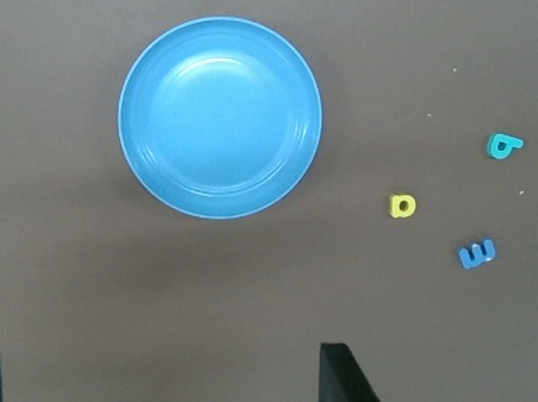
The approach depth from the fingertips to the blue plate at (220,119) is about 385 millimetres.
